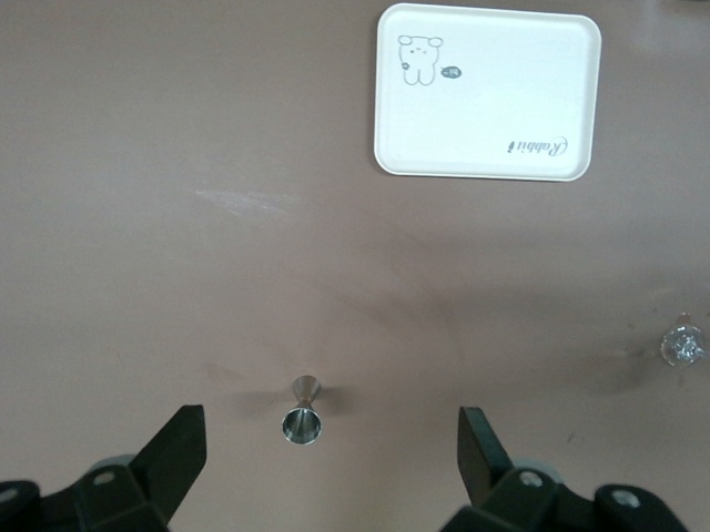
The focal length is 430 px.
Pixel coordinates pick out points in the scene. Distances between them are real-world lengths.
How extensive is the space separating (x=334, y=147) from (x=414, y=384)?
36.0cm

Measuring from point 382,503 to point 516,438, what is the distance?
0.232 meters

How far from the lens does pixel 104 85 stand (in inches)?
21.72

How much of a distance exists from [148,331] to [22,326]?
16.7cm

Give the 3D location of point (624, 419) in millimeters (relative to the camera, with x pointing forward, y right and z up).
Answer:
(676, 421, -236)

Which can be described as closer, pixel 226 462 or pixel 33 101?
pixel 33 101

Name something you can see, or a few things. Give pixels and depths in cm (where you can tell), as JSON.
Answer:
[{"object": "glass", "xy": [681, 344]}, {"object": "jigger", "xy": [301, 417], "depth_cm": 53.1}, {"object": "tray", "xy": [488, 92], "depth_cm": 58.8}]

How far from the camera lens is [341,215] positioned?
599mm

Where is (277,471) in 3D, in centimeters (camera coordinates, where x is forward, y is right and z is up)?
(64.4, -12.1, -30.2)

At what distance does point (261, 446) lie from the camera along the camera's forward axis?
0.636 metres

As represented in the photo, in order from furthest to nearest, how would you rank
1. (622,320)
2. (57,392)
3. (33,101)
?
(622,320) > (57,392) > (33,101)

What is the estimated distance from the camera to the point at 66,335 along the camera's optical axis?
0.592 metres

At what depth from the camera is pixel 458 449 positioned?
198mm

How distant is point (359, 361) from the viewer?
0.630 metres

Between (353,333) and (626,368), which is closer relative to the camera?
(353,333)

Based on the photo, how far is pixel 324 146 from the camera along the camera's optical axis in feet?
1.915

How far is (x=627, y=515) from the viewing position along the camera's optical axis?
91 mm

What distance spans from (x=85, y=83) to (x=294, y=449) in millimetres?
577
